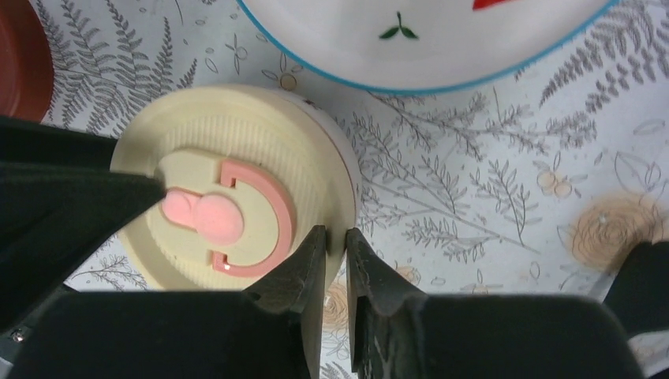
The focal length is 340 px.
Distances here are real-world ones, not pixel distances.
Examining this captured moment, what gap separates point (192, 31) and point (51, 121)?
0.428ft

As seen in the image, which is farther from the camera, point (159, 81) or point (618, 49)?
point (159, 81)

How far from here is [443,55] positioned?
0.16 m

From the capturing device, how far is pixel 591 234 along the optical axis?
18.3cm

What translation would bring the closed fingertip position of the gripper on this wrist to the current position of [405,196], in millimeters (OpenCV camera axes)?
(40, -17, 49)

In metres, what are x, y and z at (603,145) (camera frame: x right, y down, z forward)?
(0.133, -0.024, 0.169)

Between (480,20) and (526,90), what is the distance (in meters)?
0.04

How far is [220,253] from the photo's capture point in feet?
0.52

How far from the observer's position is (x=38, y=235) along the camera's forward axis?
118mm

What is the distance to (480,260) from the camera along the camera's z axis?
0.20 meters

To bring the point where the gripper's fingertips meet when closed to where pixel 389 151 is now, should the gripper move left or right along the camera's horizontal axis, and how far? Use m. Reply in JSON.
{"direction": "right", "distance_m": 0.030}

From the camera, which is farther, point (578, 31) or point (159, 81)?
point (159, 81)

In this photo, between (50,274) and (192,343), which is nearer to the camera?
(192,343)

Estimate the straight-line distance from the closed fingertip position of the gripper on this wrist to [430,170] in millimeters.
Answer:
74

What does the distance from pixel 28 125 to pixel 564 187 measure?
0.811 ft

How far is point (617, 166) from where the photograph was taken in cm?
17.1

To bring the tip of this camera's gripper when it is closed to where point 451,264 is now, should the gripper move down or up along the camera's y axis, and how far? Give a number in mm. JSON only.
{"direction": "down", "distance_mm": 24}

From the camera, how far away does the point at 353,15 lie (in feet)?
0.55

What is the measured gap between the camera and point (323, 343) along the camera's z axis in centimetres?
24.4

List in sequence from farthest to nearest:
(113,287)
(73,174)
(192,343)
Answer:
1. (113,287)
2. (73,174)
3. (192,343)

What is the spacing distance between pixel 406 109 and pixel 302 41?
0.210ft

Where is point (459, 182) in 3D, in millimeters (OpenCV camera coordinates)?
(68, -6, 190)

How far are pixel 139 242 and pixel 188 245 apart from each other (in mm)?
27

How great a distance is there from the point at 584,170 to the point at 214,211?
0.607 feet

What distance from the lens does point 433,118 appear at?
18.2 centimetres

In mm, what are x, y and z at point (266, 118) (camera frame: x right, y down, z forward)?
(-29, -30, 137)

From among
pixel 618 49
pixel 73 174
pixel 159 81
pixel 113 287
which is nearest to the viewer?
pixel 73 174
